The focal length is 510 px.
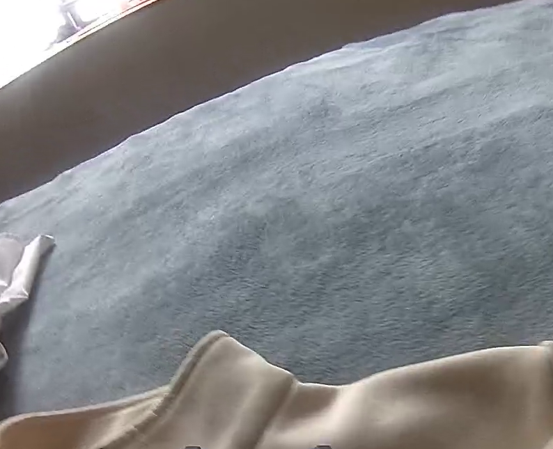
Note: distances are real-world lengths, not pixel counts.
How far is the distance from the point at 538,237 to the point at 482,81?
24.3 centimetres

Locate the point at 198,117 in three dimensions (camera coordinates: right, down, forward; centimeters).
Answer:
(-10.1, -14.4, 68.2)

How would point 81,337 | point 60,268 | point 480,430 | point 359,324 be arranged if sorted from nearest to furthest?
point 480,430
point 359,324
point 81,337
point 60,268

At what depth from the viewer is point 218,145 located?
1.832 ft

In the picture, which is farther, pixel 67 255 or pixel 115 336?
pixel 67 255

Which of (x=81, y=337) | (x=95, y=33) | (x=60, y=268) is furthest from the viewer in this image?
(x=95, y=33)

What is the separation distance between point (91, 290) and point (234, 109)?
1.060 ft

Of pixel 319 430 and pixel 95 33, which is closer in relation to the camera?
pixel 319 430

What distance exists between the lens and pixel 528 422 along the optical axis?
17.4cm

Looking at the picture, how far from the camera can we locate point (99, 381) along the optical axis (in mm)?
317

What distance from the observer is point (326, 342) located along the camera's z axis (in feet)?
0.902

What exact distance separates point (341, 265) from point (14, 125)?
4.336 feet

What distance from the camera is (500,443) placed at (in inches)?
6.95

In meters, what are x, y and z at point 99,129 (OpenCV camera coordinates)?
(-0.481, -0.279, 1.375)

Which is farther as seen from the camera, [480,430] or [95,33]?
[95,33]

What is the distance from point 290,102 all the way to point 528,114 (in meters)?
0.278

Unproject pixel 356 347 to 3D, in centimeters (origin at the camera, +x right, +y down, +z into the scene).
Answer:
(4.2, 6.3, 26.4)

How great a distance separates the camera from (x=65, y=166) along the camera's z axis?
141.1 cm

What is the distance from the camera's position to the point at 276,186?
439mm

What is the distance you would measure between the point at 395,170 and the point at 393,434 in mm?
234

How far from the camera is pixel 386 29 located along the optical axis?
130.5 centimetres

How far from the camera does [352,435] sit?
0.201 m

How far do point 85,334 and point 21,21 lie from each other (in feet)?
6.394
